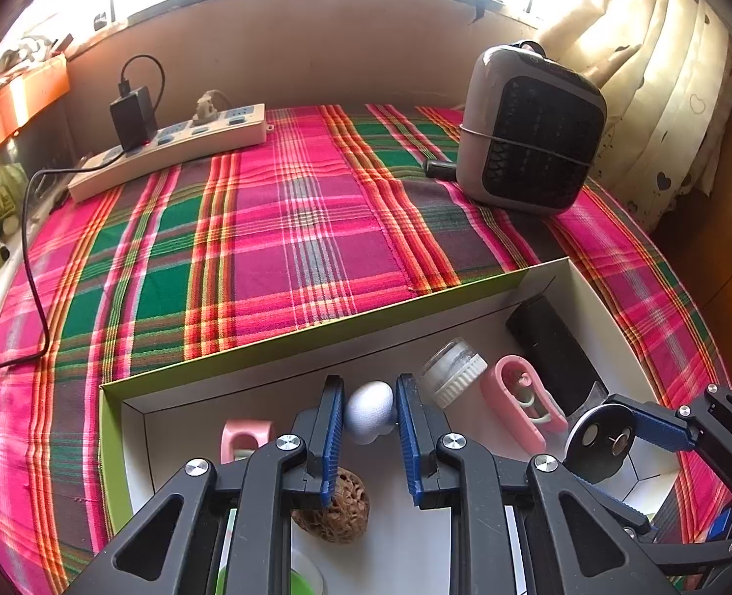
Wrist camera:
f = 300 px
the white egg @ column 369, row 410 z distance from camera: 0.104 metres.
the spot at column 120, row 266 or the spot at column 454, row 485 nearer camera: The spot at column 454, row 485.
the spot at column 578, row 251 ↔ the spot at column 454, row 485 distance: 0.232 metres.
